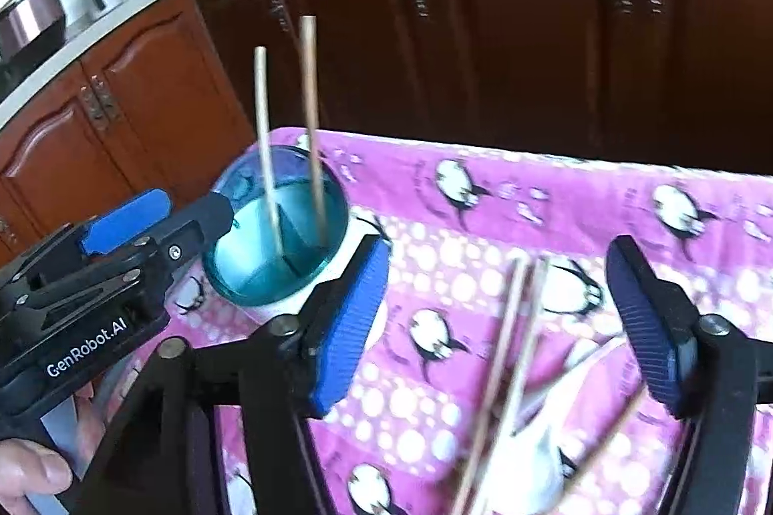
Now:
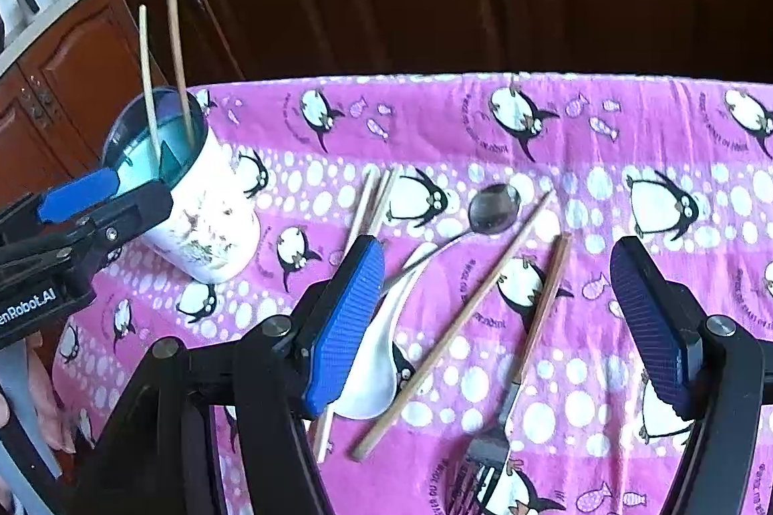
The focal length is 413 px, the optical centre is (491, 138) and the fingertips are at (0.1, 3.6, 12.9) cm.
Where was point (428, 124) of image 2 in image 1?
[586, 215]
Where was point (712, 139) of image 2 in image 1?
out of view
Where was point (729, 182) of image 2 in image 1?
out of view
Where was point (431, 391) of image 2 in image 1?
[592, 486]
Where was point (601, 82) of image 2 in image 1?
[755, 184]
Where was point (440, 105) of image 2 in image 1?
[600, 196]
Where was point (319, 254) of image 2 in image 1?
[464, 345]
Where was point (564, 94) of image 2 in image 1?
[723, 196]
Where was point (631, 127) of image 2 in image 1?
out of view
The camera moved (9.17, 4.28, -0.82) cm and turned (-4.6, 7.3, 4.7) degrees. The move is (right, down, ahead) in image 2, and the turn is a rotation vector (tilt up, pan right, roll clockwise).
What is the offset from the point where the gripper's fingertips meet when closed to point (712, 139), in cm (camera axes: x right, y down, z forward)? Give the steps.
In image 1: out of view, so can't triangulate
Depth by eye ≈ 28.4 cm
Right of the camera ≈ 16.9 cm
Down from the camera ≈ 0.1 cm
Offset = (right, down, depth) - fingertips = (16.9, 0.1, 28.4) - (0.1, 3.6, 12.9) = (16.8, -3.5, 15.5) cm
Between the fingers? no
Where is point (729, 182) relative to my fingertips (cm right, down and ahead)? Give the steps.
In image 1: out of view, so can't triangulate
Depth by eye ≈ 27.0 cm
Right of the camera ≈ 17.8 cm
Down from the camera ≈ 3.3 cm
Offset = (right, down, depth) - fingertips = (17.8, 3.3, 27.0) - (0.1, 3.6, 12.9) = (17.7, -0.3, 14.1) cm
Between the fingers? no
